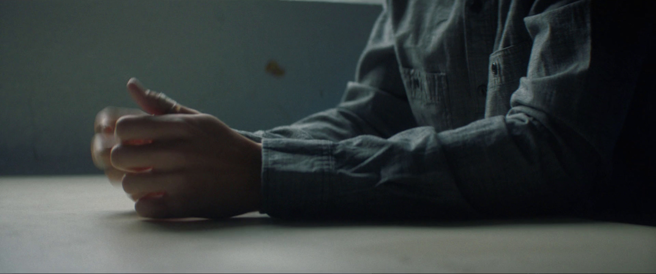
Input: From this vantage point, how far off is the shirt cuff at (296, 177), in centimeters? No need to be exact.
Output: 80 centimeters.
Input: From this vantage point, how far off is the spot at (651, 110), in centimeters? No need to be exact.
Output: 87 centimeters.
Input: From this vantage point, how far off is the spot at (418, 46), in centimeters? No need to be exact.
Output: 115 centimeters.
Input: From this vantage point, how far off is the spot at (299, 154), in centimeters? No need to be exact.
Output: 81 centimeters.
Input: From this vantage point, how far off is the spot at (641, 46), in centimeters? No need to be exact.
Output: 82 centimeters.
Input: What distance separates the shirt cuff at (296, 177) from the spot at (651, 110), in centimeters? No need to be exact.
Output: 37 centimeters.
